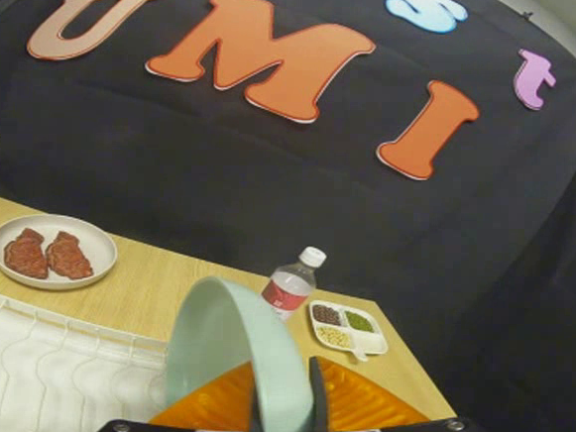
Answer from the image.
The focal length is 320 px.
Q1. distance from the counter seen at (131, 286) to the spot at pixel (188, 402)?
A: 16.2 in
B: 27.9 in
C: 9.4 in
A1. A

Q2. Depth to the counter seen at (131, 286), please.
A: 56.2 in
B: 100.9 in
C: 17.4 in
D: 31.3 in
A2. C

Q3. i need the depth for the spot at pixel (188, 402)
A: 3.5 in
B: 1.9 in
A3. A

